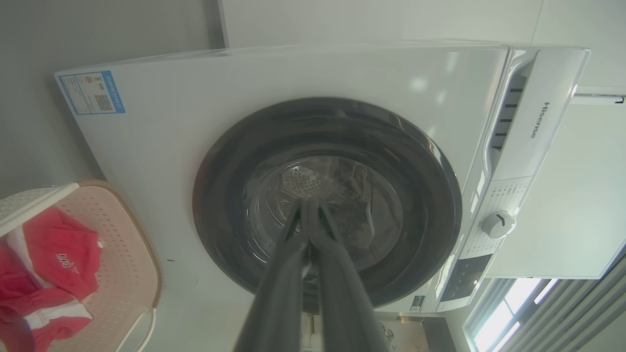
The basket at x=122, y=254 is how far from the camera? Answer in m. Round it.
Somewhere near 0.46 m.
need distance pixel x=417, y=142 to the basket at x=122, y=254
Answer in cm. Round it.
~57 cm
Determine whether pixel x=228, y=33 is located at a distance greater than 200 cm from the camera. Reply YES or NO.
NO.
